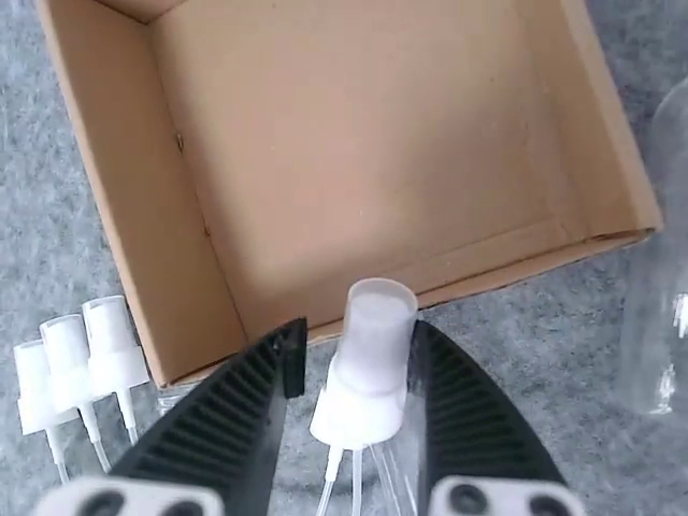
1. quick check: the surface at (x=438, y=449) or the surface at (x=488, y=188) closer to cam?
the surface at (x=438, y=449)
